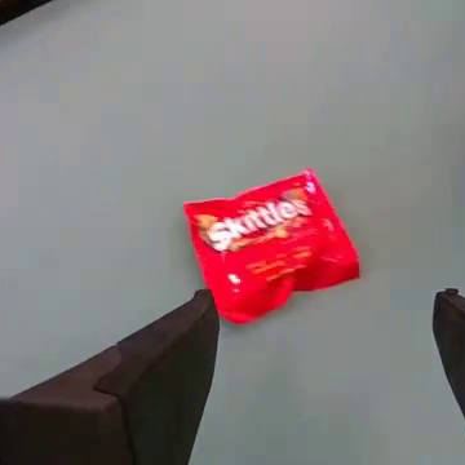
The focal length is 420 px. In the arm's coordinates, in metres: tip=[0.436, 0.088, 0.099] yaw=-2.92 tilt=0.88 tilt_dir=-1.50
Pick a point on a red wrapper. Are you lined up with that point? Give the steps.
Red wrapper: at (270, 240)
Where the gripper would land if lowered straight down: (272, 382)
Gap right in the picture ≈ -0.004 m
Gap up in the picture ≈ 0.072 m
Picture right, in the arm's axes = (cos(yaw), sin(yaw)) = (cos(-2.92), sin(-2.92)) = (-0.976, -0.220)
Picture up, in the arm's axes = (-sin(yaw), cos(yaw)) = (0.220, -0.976)
Move = gap right × picture right + gap up × picture up = -0.004 × (-0.976, -0.220) + 0.072 × (0.220, -0.976) = (0.020, -0.069) m
Target = tip + move = (0.436, 0.088) + (0.020, -0.069) = (0.456, 0.019) m
Distance to move = √(0.020² + (-0.069)²) = 0.072 m
Lined up (within 0.02 m)? 0.072 ≥ 0.02, so no
